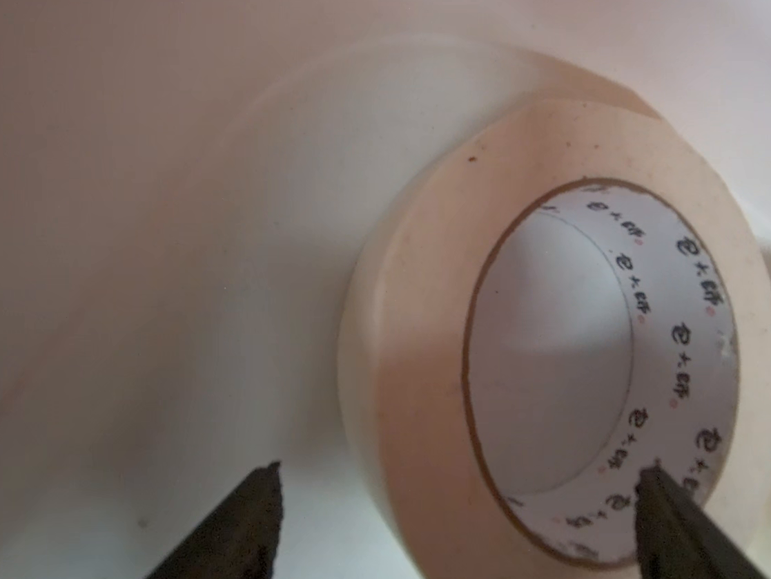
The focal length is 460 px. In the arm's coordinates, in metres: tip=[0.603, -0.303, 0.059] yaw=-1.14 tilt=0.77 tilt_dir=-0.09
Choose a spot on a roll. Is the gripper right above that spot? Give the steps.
Roll: at (576, 172)
Spot straight below the gripper: (451, 490)
Offset right in the picture ≈ 0.030 m
Offset up in the picture ≈ 0.065 m
Picture right, in the arm's axes = (cos(yaw), sin(yaw)) = (cos(-1.14), sin(-1.14)) = (0.418, -0.909)
Picture up, in the arm's axes = (-sin(yaw), cos(yaw)) = (0.909, 0.418)
Move = offset right × picture right + offset up × picture up = 0.030 × (0.418, -0.909) + 0.065 × (0.909, 0.418) = (0.072, 0.000) m
Goal = tip + move = (0.603, -0.303) + (0.072, 0.000) = (0.675, -0.303) m
Distance to move = √(0.072² + 0.000²) = 0.072 m
Lined up (within 0.02 m)? 0.072 ≥ 0.02, so no
